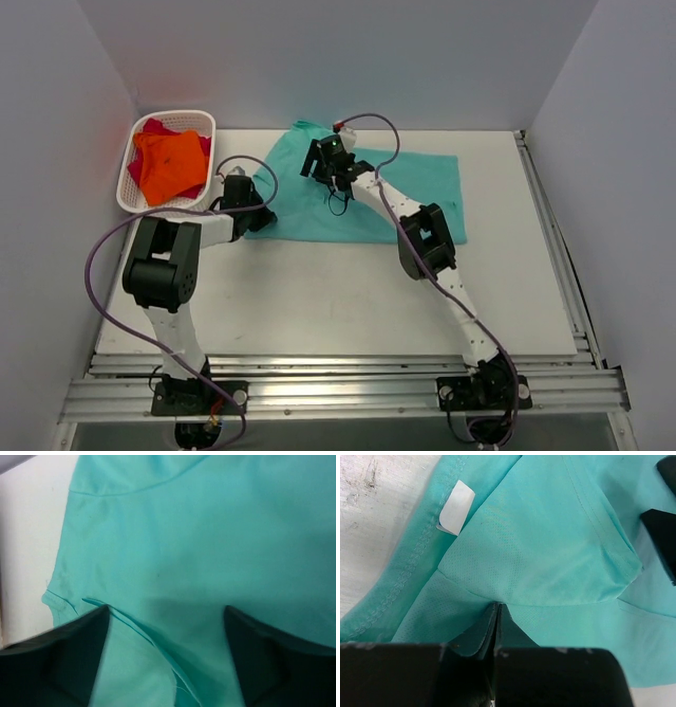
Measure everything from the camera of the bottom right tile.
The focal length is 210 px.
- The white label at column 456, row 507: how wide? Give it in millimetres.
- 14 millimetres
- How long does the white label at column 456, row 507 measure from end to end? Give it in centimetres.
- 3.1 centimetres
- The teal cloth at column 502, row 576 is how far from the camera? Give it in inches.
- 5.7 inches
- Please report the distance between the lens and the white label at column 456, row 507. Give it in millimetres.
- 122 millimetres
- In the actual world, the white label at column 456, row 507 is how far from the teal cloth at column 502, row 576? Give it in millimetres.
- 53 millimetres
